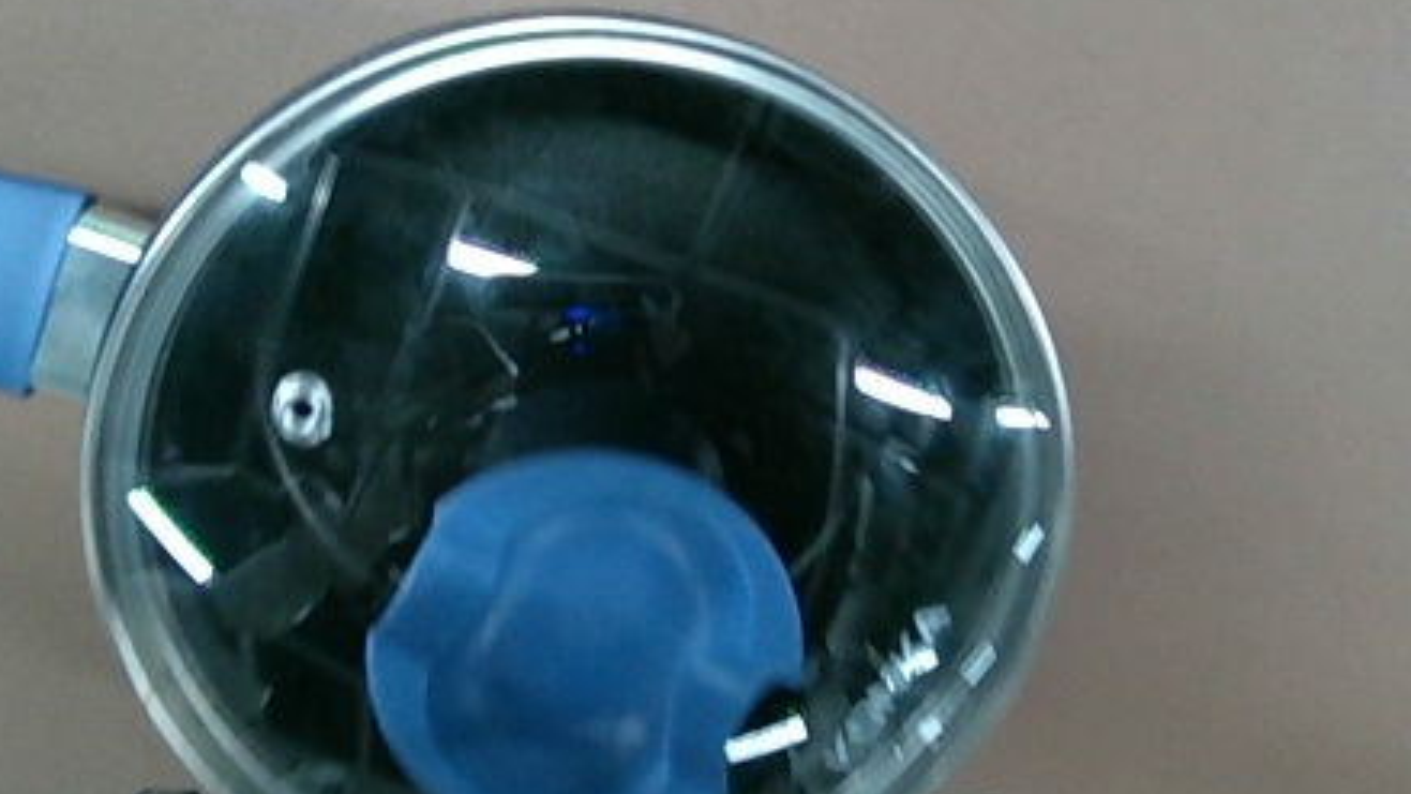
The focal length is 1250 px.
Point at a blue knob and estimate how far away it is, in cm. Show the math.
Position in the image: (573, 638)
Edges: (417, 560), (739, 735)
Apparent span = sqrt((739 - 417)^2 + (735 - 560)^2) = 366 px
True span: about 5.3 cm
Depth = focal length * true span / apparent span = 1250 * 5.3 / 366 = 18.1 cm
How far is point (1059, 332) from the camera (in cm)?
30.6
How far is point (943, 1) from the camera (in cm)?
28.4
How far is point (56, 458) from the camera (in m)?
0.297
